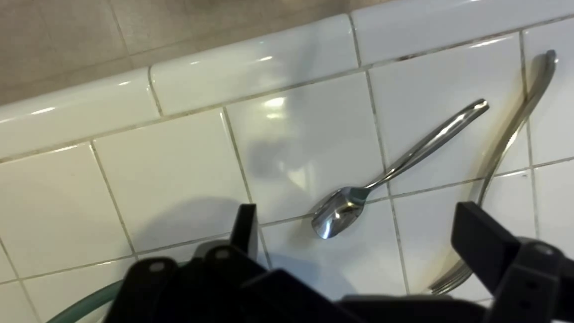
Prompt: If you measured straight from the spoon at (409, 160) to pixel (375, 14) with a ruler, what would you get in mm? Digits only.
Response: 113

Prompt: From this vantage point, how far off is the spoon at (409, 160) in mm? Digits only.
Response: 290

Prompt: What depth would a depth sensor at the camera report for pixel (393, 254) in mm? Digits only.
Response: 313

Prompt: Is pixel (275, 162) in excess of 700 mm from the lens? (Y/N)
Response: N

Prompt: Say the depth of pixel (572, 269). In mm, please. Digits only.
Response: 111

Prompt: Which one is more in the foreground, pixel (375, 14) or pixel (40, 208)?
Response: pixel (375, 14)

